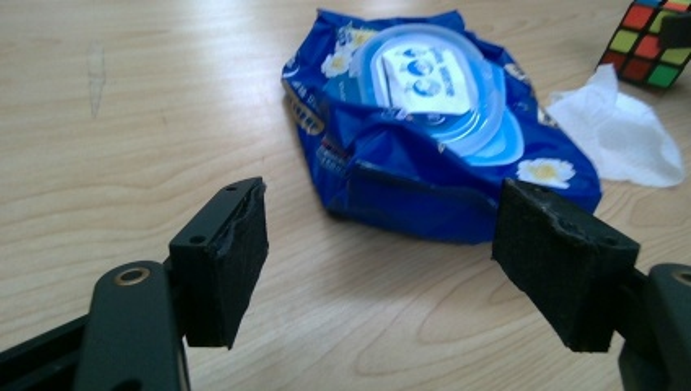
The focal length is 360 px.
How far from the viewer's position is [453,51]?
0.699 ft

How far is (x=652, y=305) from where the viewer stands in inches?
2.33

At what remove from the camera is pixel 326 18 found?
9.56 inches

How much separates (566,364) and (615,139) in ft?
0.565

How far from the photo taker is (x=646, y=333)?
0.200ft

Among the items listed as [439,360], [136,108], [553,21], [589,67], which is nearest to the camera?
[439,360]

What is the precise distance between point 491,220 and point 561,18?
364 millimetres

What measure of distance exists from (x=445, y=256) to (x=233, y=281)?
11.8cm

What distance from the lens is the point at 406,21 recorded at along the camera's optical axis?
9.68 inches

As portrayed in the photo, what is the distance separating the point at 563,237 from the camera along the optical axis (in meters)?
0.074

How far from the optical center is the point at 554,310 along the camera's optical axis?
0.252ft

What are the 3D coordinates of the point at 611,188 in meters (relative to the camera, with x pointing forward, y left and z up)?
(0.217, -0.165, 0.005)

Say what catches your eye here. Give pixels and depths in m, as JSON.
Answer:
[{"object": "white tissue", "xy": [620, 136], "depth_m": 0.239}, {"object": "blue wipes pack", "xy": [432, 123], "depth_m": 0.179}]

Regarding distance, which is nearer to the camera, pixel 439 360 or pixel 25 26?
pixel 439 360

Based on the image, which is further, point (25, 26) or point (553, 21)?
point (553, 21)

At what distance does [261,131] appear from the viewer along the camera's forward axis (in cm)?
21.1

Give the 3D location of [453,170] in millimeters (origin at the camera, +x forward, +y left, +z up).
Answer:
(145, -44, 10)

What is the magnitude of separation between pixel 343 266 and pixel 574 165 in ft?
0.387
